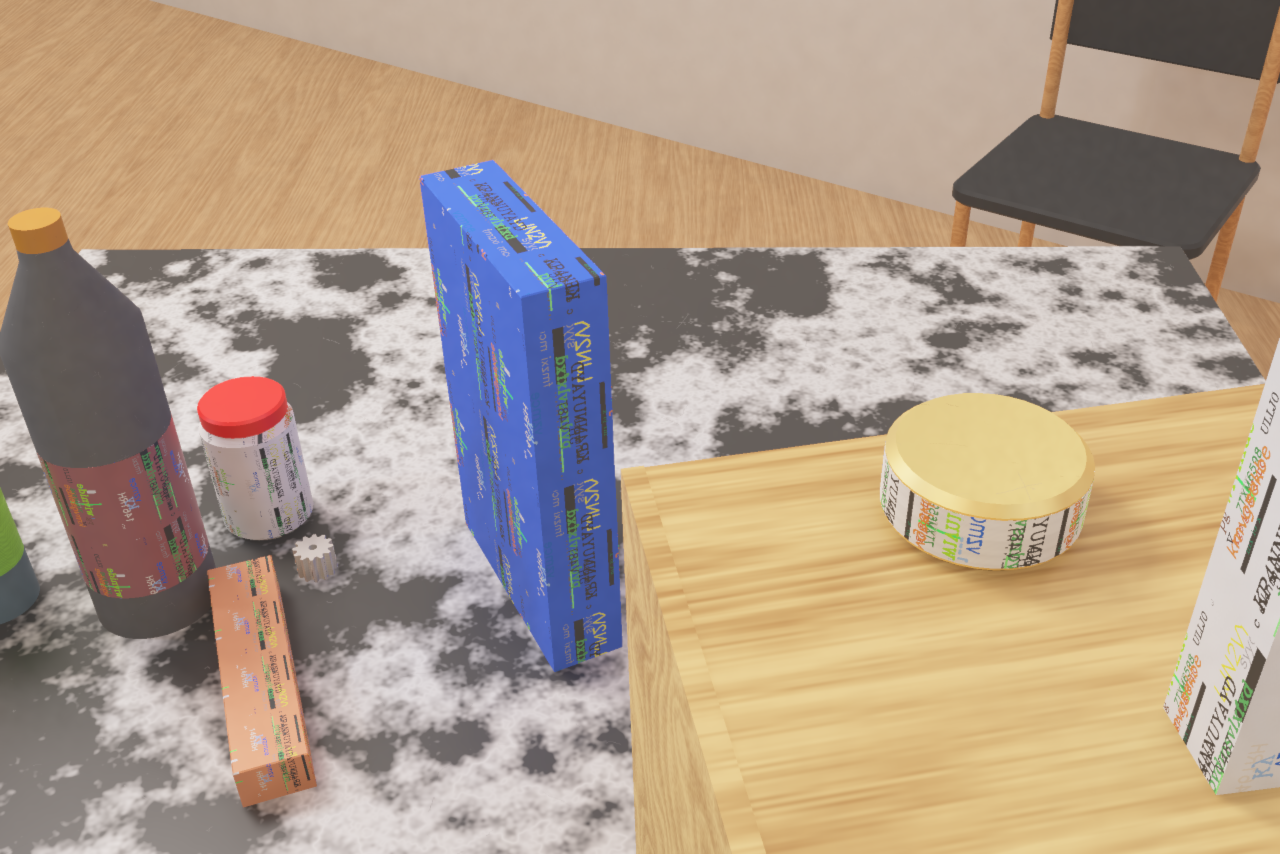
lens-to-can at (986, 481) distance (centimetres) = 51.5
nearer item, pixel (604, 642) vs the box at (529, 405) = box at (529, 405)
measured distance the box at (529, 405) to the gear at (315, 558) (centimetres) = 28.9
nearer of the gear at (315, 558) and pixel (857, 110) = gear at (315, 558)
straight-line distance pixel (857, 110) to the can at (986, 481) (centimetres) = 285.0
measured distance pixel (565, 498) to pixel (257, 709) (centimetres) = 24.1
